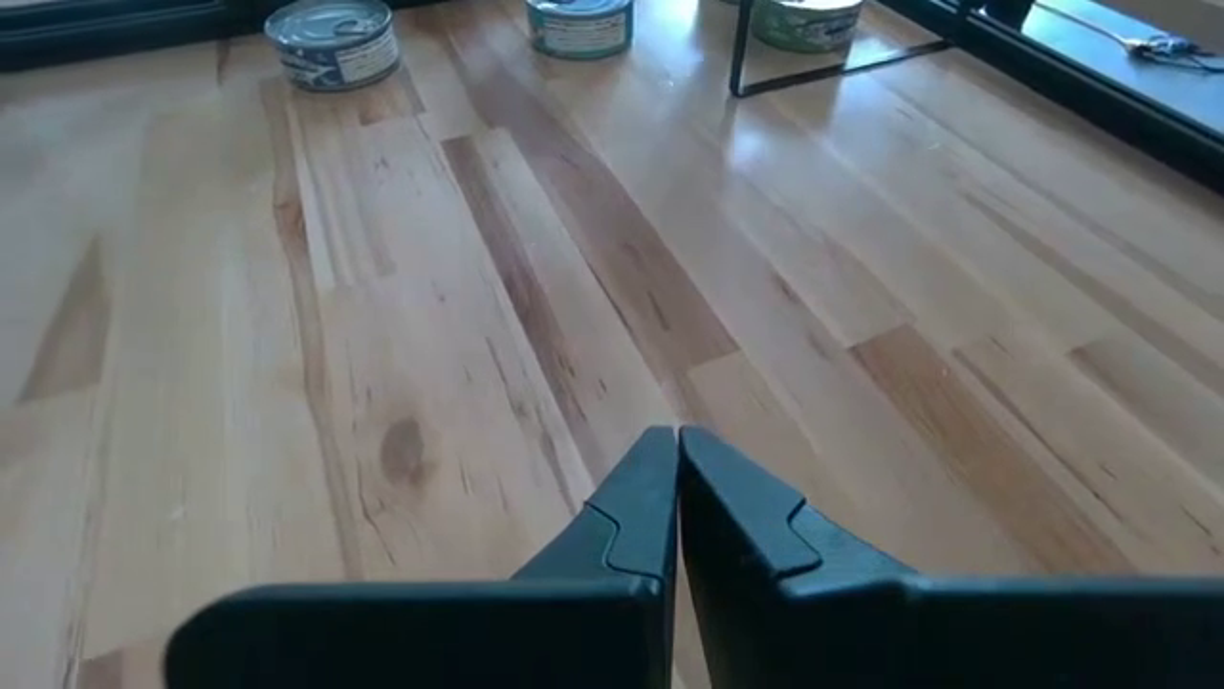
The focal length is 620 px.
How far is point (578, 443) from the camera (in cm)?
25.4
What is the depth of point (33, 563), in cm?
22.0
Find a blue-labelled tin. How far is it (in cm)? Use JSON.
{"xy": [580, 27], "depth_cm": 45.5}
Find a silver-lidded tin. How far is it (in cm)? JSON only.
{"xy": [333, 37], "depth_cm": 42.7}
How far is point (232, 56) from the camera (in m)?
0.476
